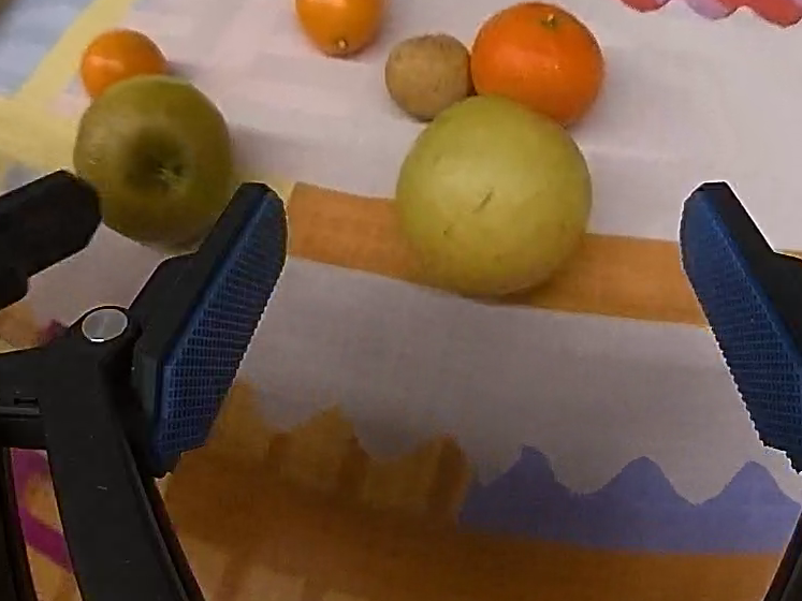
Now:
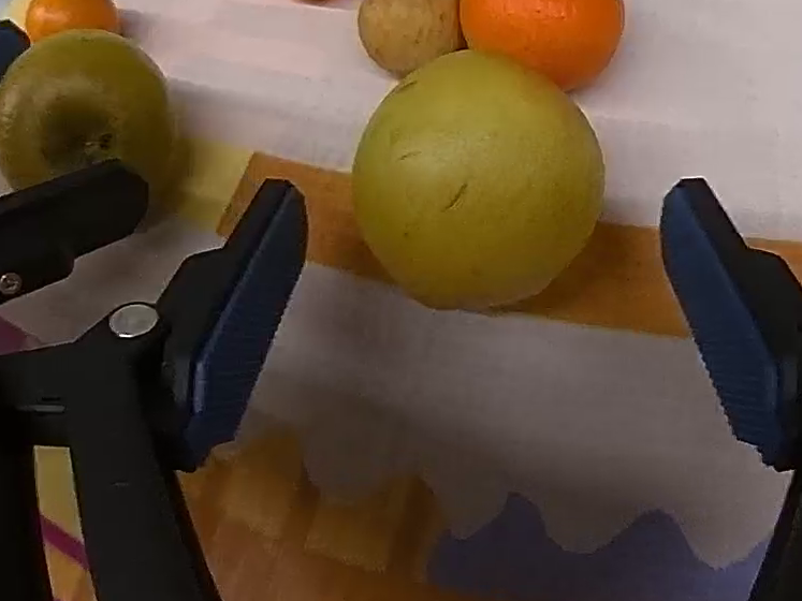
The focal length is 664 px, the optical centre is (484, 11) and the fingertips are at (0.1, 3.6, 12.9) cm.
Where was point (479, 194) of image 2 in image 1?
[501, 202]
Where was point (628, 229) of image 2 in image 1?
[611, 237]
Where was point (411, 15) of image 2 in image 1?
[432, 68]
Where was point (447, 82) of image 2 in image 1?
[472, 117]
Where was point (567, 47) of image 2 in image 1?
[559, 93]
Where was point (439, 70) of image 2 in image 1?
[464, 109]
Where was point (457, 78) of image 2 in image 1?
[480, 115]
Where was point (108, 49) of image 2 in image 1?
[182, 93]
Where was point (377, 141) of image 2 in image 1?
[420, 162]
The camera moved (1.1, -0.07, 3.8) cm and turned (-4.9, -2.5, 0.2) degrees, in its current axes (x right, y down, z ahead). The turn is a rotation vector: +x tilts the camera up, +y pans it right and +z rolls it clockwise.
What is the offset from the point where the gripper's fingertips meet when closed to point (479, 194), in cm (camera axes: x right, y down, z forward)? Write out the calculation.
In image 1: (501, 202)
Lens distortion: small
Without the rotation = (501, 202) rotated by (4.9, 2.5, -0.2) degrees = (530, 142)
Shift in y = 142 − 194 = -52 px
Pixels from centre = 142 − 11 = 131 px
Depth = (focal length × move down − pixels from centre × move ahead) ÷ shift = (664 × (-0.07) − 131 × 3.8) ÷ (-52) = (-46.48 − 497.8) ÷ (-52) = -544.28 ÷ (-52) = 10.5 cm
Right of the camera = (x − centre x) × depth ÷ focal length = (479 − 484) × 10.5 ÷ 664 = -0.1 cm
Down from the camera = (y − centre y) × depth ÷ focal length = (194 − 11) × 10.5 ÷ 664 = 2.9 cm
From the fingertips = (right, down, depth) − fingertips = (-0.1, 2.9, 10.5) − (0.1, 3.6, 12.9) = (-0.2, -0.7, -2.4) cm
Is that point where the fingertips would close? maybe
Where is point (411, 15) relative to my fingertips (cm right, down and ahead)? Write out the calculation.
In image 1: (432, 68)
Lens distortion: small
Without the rotation = (432, 68) rotated by (4.9, 2.5, -0.2) degrees = (461, 11)
Shift in x = 461 − 411 = 50 px
Pixels from centre = 461 − 484 = -23 px
Depth = (focal length × move right − pixels from centre × move ahead) ÷ shift = (664 × 1.1 − (-23) × 3.8) ÷ 50 = (730.4 − (-87.4)) ÷ 50 = 817.8 ÷ 50 = 16.4 cm
Right of the camera = (x − centre x) × depth ÷ focal length = (411 − 484) × 16.4 ÷ 664 = -1.8 cm
Down from the camera = (y − centre y) × depth ÷ focal length = (15 − 11) × 16.4 ÷ 664 = 0.1 cm
From the fingertips = (right, down, depth) − fingertips = (-1.8, 0.1, 16.4) − (0.1, 3.6, 12.9) = (-1.9, -3.5, 3.5) cm
Is that point where the fingertips would close? no
